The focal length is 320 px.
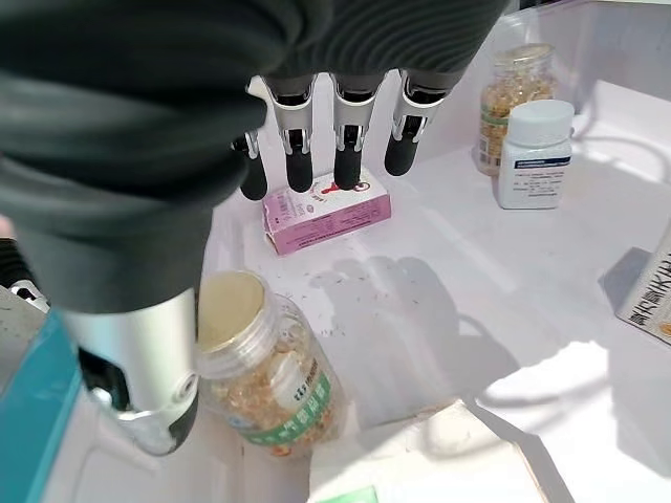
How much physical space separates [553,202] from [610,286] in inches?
3.12

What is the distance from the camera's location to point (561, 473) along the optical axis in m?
0.13

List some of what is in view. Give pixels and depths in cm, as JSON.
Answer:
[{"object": "pink box", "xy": [326, 214], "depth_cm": 26.8}, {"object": "white bottle", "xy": [536, 154], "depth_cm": 22.3}]

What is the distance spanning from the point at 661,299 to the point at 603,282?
0.139 feet

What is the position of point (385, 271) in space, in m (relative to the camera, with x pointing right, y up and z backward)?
(0.040, -0.012, -0.238)

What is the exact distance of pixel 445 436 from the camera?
4.53 inches

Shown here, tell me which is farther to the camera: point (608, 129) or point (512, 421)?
point (608, 129)

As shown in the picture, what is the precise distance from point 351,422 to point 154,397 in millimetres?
130

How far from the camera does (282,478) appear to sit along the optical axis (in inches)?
6.19

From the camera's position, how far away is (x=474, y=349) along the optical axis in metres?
0.18

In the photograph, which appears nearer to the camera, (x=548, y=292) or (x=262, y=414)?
(x=262, y=414)

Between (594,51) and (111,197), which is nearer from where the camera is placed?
(111,197)

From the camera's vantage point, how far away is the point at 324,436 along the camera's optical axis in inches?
6.07

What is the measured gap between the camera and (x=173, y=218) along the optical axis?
5.0 cm

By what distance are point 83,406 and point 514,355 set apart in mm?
184

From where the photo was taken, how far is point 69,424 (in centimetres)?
8.4

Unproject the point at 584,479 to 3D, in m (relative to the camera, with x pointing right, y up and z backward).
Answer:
(0.100, -0.088, -0.126)

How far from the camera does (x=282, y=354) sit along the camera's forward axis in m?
0.13
